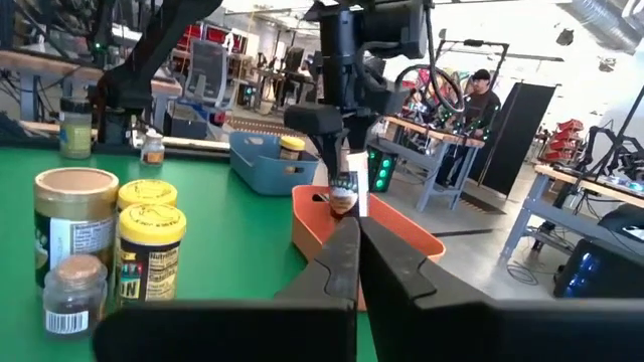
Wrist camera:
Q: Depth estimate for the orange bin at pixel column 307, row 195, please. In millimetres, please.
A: About 507 mm from the camera.
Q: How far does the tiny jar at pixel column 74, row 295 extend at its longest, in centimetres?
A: 6.4 cm.
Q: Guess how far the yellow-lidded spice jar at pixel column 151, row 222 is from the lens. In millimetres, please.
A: Approximately 258 mm.
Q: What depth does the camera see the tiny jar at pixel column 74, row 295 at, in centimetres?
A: 24.7 cm, roughly.
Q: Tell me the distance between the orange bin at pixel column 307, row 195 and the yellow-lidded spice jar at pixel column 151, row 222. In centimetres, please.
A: The distance is about 27.5 cm.
